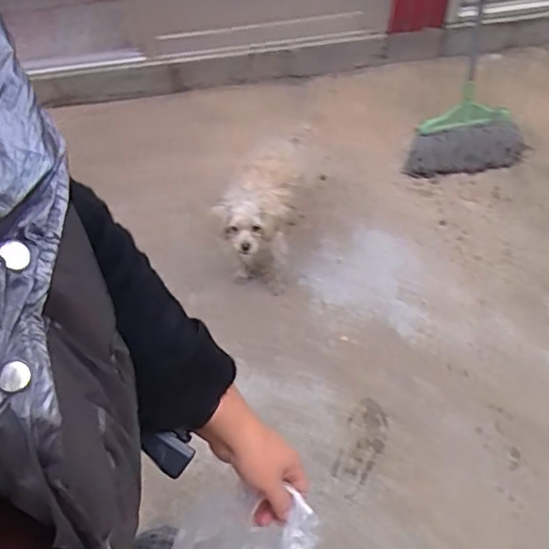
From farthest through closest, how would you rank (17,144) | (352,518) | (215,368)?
(352,518) → (215,368) → (17,144)

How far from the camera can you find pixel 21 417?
0.197m

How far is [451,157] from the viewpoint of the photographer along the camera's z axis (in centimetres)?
177.3

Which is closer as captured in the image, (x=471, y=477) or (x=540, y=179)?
(x=471, y=477)

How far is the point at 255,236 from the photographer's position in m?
1.244

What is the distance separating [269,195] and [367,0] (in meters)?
0.744

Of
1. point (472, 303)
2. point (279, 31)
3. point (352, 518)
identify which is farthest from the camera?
point (279, 31)

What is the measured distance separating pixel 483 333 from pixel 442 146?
24.03 inches

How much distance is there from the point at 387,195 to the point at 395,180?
0.186ft

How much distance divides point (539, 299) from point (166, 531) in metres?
1.125

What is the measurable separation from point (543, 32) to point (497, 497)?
160.5cm

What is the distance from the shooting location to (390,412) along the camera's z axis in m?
1.412

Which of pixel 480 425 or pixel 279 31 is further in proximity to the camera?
pixel 279 31

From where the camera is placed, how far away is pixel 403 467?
136.1 cm

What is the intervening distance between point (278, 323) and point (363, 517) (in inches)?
20.33

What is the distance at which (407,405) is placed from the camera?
1.424 m

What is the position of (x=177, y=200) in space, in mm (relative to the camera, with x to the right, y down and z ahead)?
(-293, -225, 1733)

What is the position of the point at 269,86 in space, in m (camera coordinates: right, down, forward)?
(-0.018, -0.612, 1.865)

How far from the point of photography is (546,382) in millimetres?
1460

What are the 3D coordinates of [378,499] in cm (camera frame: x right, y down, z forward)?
(23.9, 52.0, 132.6)

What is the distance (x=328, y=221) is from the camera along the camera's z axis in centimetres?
172.6

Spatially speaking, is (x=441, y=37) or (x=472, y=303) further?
(x=441, y=37)

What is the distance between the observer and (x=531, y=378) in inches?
57.63
